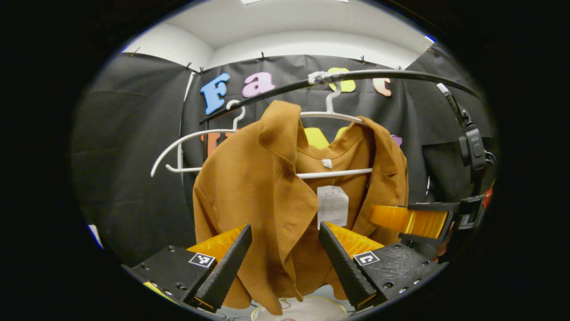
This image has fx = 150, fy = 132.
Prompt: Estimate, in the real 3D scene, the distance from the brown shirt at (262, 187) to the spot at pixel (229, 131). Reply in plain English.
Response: Somewhere around 18.9 centimeters.

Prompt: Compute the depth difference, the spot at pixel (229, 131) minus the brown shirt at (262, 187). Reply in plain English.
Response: That's about 12.1 centimeters.

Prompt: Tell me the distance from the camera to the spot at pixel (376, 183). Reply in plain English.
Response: 16.9 centimeters, roughly.

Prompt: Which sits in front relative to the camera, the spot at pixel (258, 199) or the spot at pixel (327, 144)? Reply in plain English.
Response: It looks like the spot at pixel (258, 199) is nearer.

